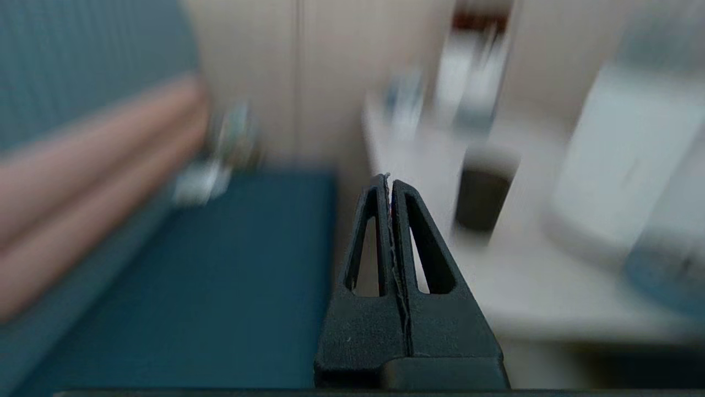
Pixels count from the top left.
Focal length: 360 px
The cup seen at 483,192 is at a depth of 0.51 m.
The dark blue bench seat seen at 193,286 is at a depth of 0.80 m.
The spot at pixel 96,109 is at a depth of 0.82 m.
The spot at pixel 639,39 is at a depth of 0.46 m.
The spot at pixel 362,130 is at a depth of 1.55 m.
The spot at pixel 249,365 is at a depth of 0.63 m.
